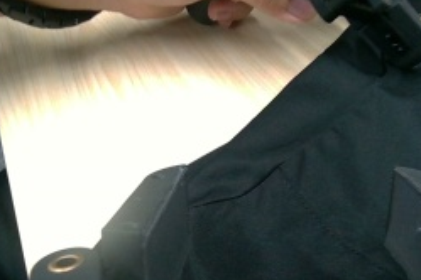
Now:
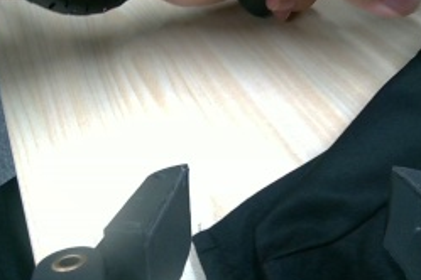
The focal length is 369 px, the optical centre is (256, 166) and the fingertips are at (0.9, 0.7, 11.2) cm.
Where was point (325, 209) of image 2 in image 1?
[237, 171]
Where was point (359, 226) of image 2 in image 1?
[259, 184]
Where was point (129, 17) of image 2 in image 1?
[101, 29]
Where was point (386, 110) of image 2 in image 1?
[292, 97]
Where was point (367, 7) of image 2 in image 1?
[277, 16]
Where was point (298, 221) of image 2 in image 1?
[216, 182]
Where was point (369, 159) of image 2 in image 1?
[275, 134]
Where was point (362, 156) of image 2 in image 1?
[271, 132]
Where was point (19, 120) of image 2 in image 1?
[7, 116]
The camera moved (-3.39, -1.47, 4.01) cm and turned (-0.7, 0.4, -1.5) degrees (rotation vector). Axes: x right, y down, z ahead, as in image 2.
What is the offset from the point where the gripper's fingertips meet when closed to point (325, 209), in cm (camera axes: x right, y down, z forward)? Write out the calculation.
In image 1: (237, 171)
Lens distortion: small
With the camera's turn undone = (237, 171) rotated by (0.7, -0.4, 1.5) degrees = (234, 166)
Parallax in x = 234 − 325 = -91 px
Pixels from centre = 234 − 256 = -22 px
Depth = (focal length × move right − pixels from centre × move ahead) ÷ parallax = (369 × (-3.39) − (-22) × 4.01) ÷ (-91) = (-1250.91 − (-88.22)) ÷ (-91) = -1162.69 ÷ (-91) = 12.8 cm
Right of the camera = (x − centre x) × depth ÷ focal length = (325 − 256) × 12.8 ÷ 369 = 2.4 cm
Down from the camera = (y − centre y) × depth ÷ focal length = (209 − 166) × 12.8 ÷ 369 = 1.5 cm
Offset = (right, down, depth) − fingertips = (2.4, 1.5, 12.8) − (0.9, 0.7, 11.2) = (1.5, 0.8, 1.6) cm
If I closed now, would that point be between the fingertips? maybe
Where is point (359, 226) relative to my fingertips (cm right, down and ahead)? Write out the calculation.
In image 1: (259, 184)
Lens distortion: small
With the camera's turn undone = (259, 184) rotated by (0.7, -0.4, 1.5) degrees = (256, 180)
Parallax in x = 256 − 359 = -103 px
Pixels from centre = 256 − 256 = 0 px
Depth = (focal length × move right − pixels from centre × move ahead) ÷ parallax = (369 × (-3.39) − 0 × 4.01) ÷ (-103) = (-1250.91 − 0) ÷ (-103) = -1250.91 ÷ (-103) = 12.1 cm
Right of the camera = (x − centre x) × depth ÷ focal length = (359 − 256) × 12.1 ÷ 369 = 3.4 cm
Down from the camera = (y − centre y) × depth ÷ focal length = (226 − 166) × 12.1 ÷ 369 = 2.0 cm
Offset = (right, down, depth) − fingertips = (3.4, 2.0, 12.1) − (0.9, 0.7, 11.2) = (2.5, 1.3, 0.9) cm
If I closed now, would that point be between the fingertips? maybe
